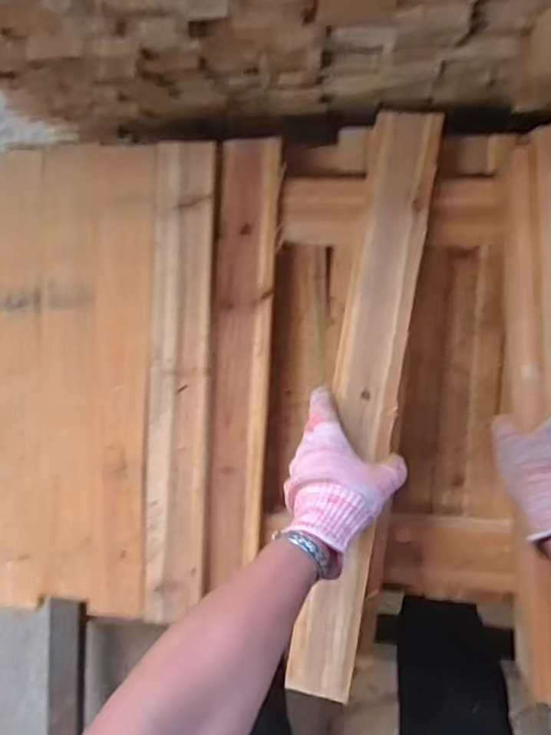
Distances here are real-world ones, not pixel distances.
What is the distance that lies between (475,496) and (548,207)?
30.9 centimetres

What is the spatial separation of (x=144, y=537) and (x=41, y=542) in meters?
0.130

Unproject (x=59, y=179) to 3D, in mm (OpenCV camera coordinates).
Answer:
(-235, -205, 604)

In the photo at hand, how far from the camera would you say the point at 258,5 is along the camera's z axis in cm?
54.4

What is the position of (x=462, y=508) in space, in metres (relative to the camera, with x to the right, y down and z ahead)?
(0.207, 0.156, 0.615)

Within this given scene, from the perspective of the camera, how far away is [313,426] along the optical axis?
521 mm

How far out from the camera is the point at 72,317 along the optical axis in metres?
0.607

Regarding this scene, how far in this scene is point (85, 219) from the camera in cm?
60.0

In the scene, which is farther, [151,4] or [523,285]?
[151,4]

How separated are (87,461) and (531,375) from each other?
18.39 inches

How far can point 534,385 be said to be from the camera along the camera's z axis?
50.6cm

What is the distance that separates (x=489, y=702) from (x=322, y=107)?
2.669ft

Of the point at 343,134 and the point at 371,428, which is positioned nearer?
the point at 371,428

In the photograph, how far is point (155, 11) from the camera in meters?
0.578

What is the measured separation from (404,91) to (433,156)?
0.296m

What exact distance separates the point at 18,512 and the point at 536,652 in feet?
1.840

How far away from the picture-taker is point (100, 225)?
1.958ft

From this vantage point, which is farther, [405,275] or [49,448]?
[49,448]

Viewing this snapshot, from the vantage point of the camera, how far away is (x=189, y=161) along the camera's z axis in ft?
1.879

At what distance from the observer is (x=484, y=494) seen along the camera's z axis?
0.610 metres

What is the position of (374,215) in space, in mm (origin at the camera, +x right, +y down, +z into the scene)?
(96, -149, 541)
